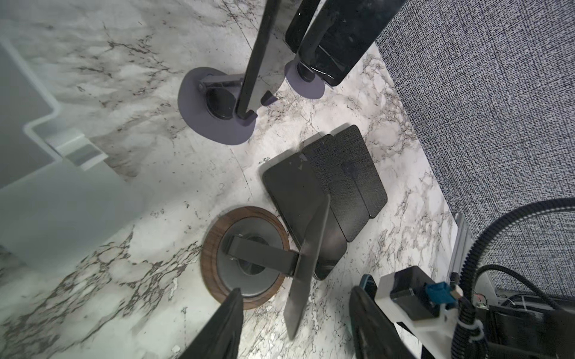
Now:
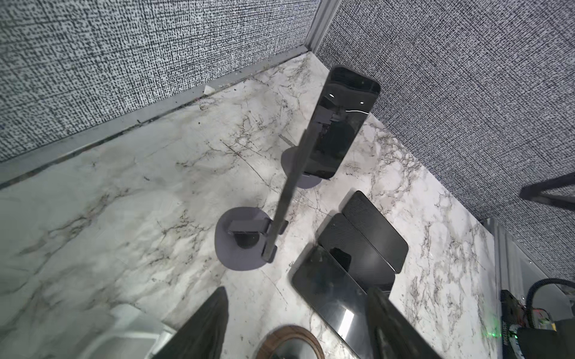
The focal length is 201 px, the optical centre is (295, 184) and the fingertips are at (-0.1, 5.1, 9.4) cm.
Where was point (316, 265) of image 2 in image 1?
[294, 171]
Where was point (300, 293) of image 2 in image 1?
[269, 191]
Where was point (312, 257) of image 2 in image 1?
[292, 161]
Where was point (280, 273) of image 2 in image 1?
[251, 163]
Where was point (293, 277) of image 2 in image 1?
[265, 172]
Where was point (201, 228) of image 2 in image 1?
[165, 67]
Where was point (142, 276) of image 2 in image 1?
[64, 76]
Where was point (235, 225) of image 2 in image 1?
[209, 78]
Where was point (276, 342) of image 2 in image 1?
[229, 223]
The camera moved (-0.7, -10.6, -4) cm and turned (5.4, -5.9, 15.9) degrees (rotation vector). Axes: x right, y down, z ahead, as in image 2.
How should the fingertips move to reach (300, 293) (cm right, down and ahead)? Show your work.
Same point in image 1: (269, 191)
Lens distortion: small, but non-square pixels can throw off triangulation
Depth by eye ≈ 27.1 cm
Right of the camera ≈ 0.7 cm
Down from the camera ≈ 13.7 cm
Offset = (right, down, depth) - fingertips = (0.7, 13.7, 27.1) - (-0.1, 5.1, 9.4) = (0.8, 8.6, 17.7) cm
Would the fingertips close on that exact spot? no
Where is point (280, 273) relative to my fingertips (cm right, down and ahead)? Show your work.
Same point in image 1: (251, 163)
Lens distortion: small, but non-square pixels can throw off triangulation
Depth by eye ≈ 27.9 cm
Right of the camera ≈ -2.1 cm
Down from the camera ≈ 11.6 cm
Offset = (right, down, depth) - fingertips = (-2.1, 11.6, 27.9) - (-0.1, 5.1, 9.4) = (-2.0, 6.5, 18.5) cm
Would the fingertips close on that exact spot? no
